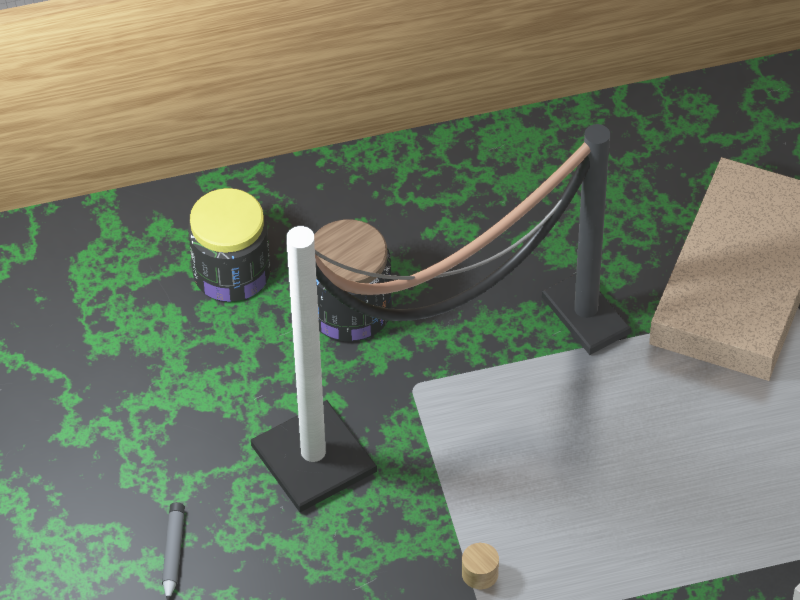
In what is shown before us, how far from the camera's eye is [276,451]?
10.303 feet

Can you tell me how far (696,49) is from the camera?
3.434m

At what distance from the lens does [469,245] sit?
9.938 ft

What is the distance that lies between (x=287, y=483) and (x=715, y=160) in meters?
0.637

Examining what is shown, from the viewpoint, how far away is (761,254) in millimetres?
3251

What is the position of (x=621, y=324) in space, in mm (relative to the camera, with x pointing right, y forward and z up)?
(235, 3232, -26)

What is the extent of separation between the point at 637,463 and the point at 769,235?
30.7 cm

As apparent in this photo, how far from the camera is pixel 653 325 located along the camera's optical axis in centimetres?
320.5

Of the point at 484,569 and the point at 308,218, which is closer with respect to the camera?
the point at 484,569

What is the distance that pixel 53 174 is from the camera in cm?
332.4

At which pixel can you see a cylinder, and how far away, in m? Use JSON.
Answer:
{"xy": [480, 566], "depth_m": 3.038}

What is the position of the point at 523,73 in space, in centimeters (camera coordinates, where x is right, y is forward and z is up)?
(13.8, 339.0, 25.2)

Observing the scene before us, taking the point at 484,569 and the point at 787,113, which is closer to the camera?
the point at 484,569

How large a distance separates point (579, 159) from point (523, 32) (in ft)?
1.163

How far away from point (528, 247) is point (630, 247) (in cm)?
25.7

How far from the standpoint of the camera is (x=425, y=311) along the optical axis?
10.045ft

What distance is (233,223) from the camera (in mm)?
3210
